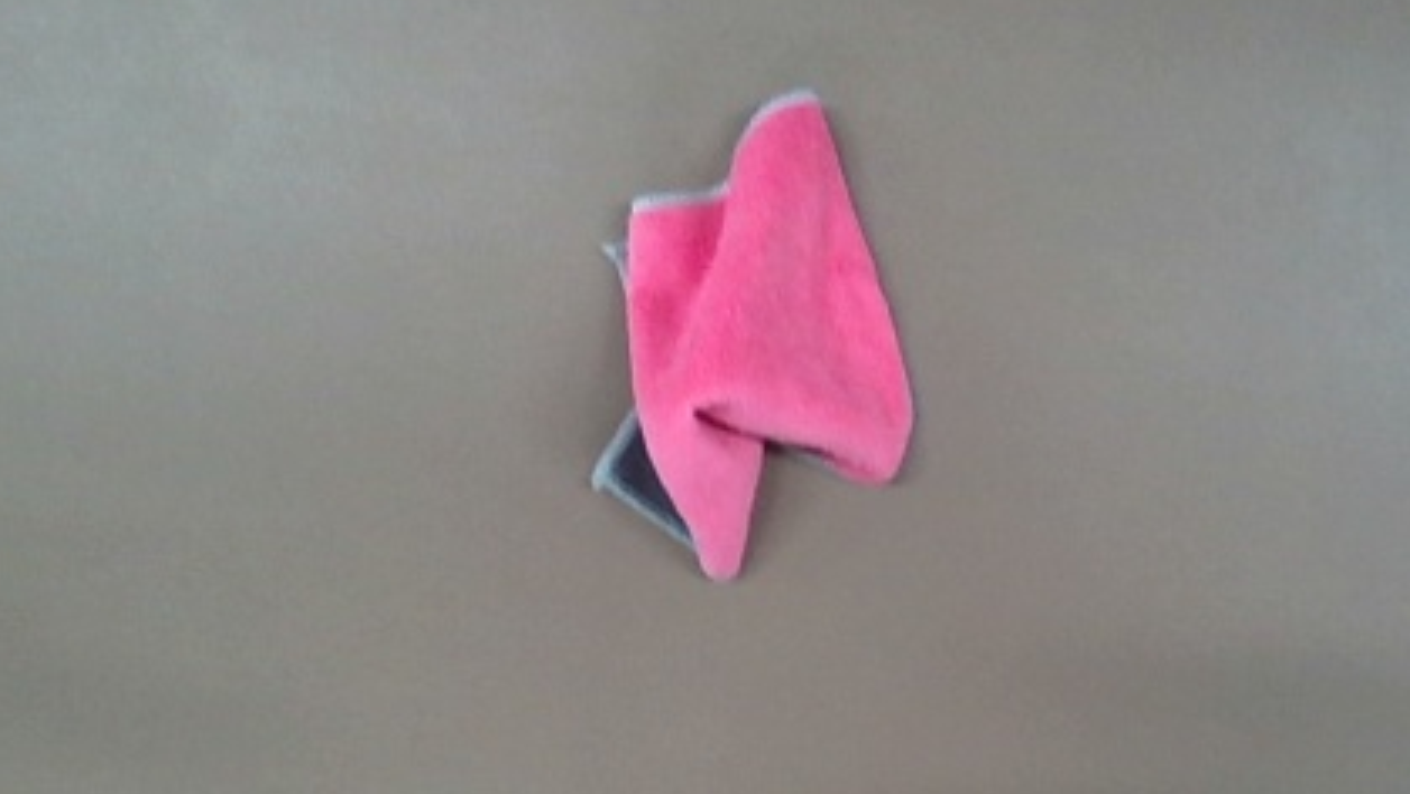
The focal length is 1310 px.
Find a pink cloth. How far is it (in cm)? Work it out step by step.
Location: (755, 307)
Edge pixels: (634, 378), (883, 295)
Span in the image = √((883 - 634)² + (378 - 295)²) = 262 px
Actual span ≈ 11.3 cm
Depth = focal length × actual span / span in the image = 1310 × 11.3 / 262 = 56.5 cm
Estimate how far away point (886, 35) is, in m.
0.543
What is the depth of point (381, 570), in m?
0.587
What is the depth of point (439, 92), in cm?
54.7
